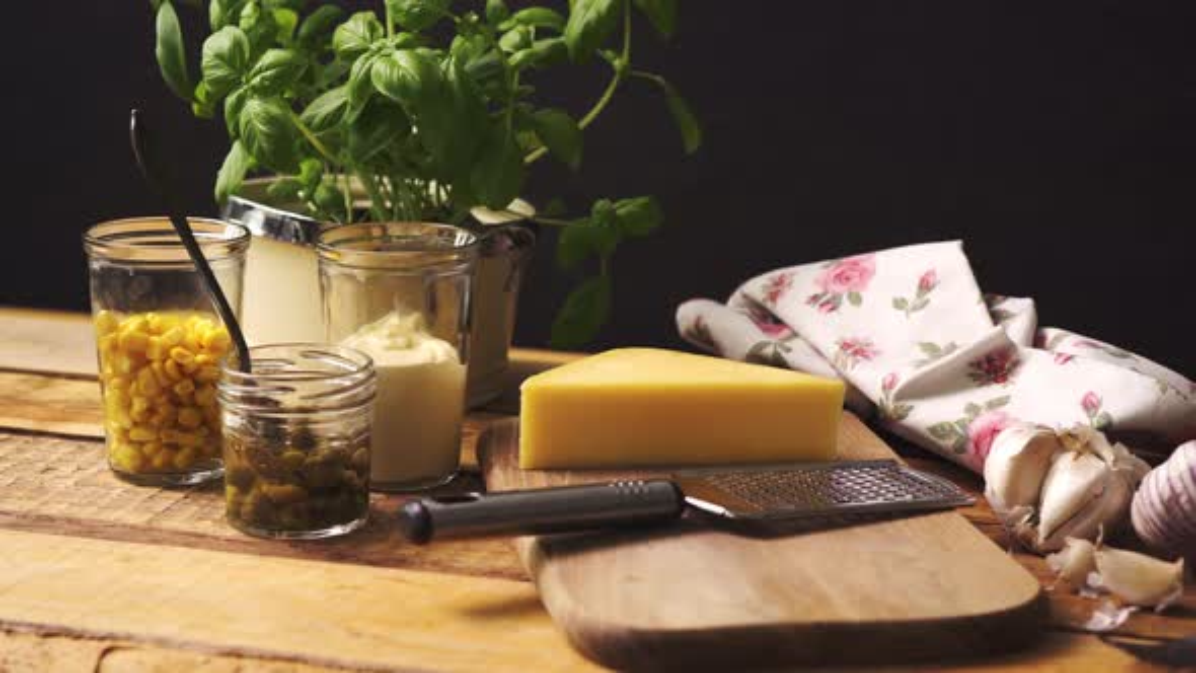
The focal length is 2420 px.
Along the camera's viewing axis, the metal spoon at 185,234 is 1.016 meters out.
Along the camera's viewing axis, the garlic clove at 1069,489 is 0.997 meters out.
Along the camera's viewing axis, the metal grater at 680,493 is 0.971 meters out.
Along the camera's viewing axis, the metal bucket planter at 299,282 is 1.141 meters out.
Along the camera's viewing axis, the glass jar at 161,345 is 1.037 meters out.
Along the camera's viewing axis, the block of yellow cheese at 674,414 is 1.062 meters out.
